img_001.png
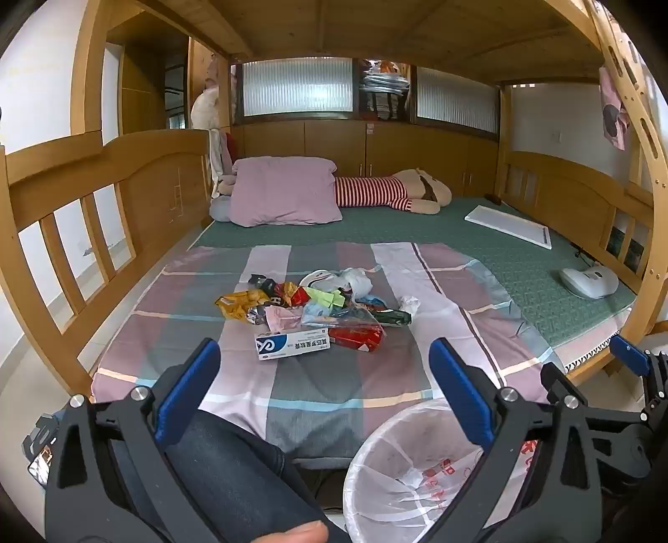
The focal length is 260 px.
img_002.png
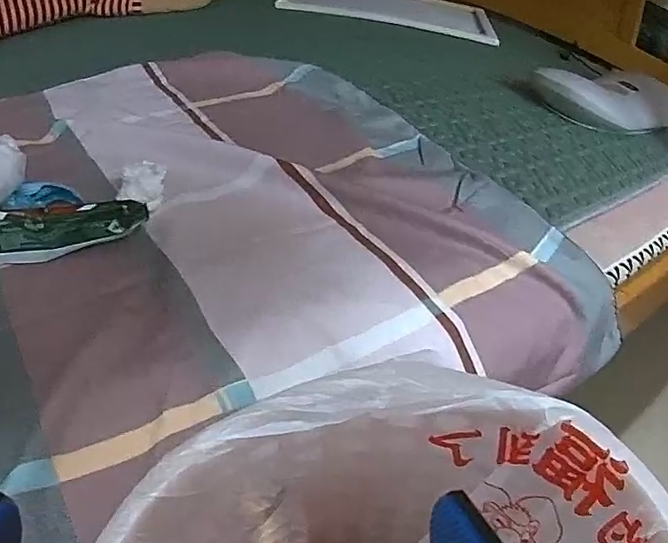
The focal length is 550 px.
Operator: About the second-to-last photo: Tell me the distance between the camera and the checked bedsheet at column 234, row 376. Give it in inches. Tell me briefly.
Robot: Looks like 15.9in.
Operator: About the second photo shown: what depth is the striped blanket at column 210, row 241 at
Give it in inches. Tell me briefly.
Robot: Somewhere near 16.0in.
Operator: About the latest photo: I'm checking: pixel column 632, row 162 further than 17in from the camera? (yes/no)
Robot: yes
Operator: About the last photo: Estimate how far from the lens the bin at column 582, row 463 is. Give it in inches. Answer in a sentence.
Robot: It's 9.4in away.
